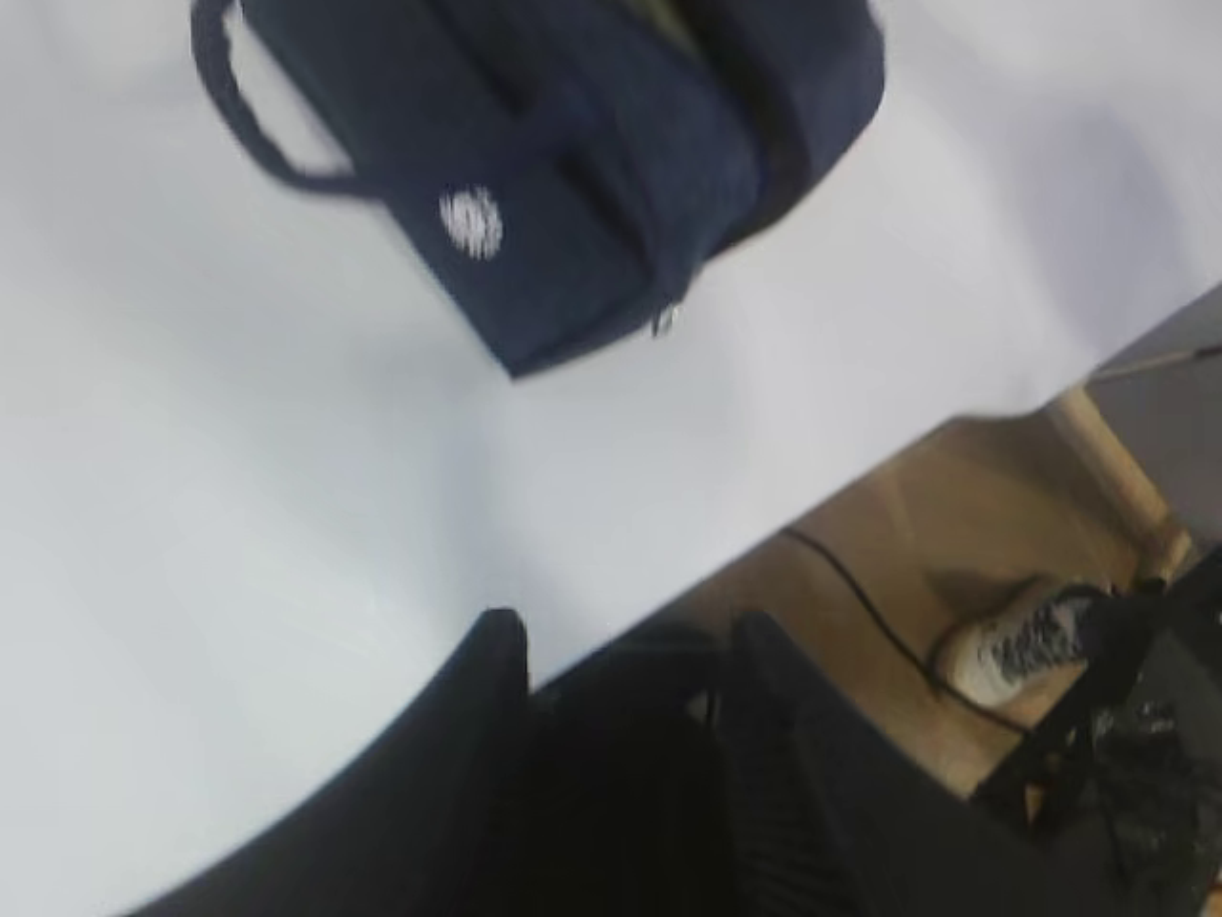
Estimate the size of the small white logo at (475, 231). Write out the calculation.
True size ≈ 2.9 cm
Opposite edges: (462, 191), (484, 258)
Size in pixels = √((484 - 462)² + (258 - 191)²) = 71 px
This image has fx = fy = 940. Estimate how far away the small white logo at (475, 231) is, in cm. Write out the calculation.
Distance from the camera = focal length × true size / size in pixels = 940 × 2.9 / 71 = 38.4 cm
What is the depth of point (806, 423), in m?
0.50
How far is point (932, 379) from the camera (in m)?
0.54
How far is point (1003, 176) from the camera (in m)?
0.58
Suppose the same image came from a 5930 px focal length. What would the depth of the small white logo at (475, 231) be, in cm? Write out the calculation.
Distance from the camera = focal length × true size / size in pixels = 5930 × 2.9 / 71 = 242.2 cm
